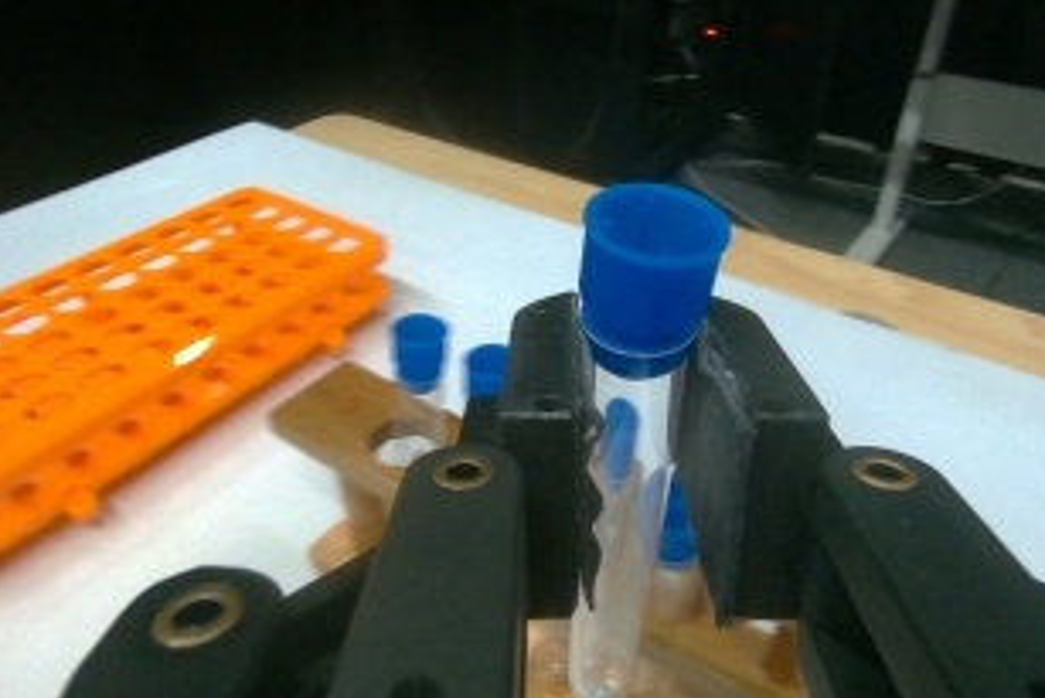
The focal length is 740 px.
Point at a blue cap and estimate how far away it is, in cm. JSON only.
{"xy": [655, 229], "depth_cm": 7.3}
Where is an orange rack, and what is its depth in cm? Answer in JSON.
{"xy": [8, 406], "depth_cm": 29.3}
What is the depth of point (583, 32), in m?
1.538
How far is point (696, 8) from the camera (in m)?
2.027
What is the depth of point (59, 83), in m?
1.112
